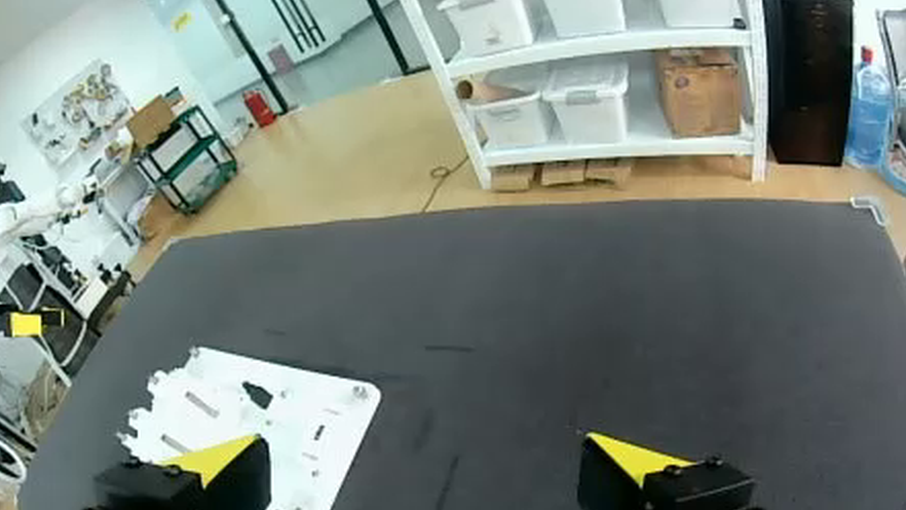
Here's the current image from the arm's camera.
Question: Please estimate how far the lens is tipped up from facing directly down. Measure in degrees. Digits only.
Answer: 51

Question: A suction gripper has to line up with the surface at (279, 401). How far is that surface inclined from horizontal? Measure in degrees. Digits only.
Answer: 1

